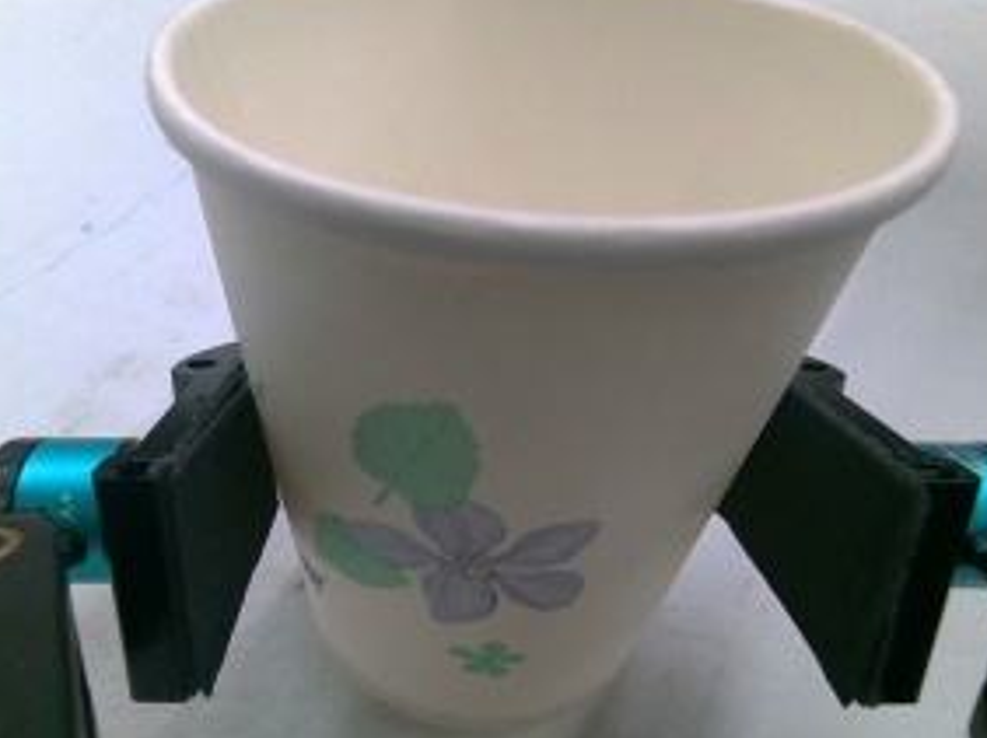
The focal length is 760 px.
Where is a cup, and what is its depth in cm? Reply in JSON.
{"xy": [558, 173], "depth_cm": 9.4}
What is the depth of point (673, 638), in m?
0.121
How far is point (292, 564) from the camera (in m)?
0.126
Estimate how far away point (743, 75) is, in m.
0.078
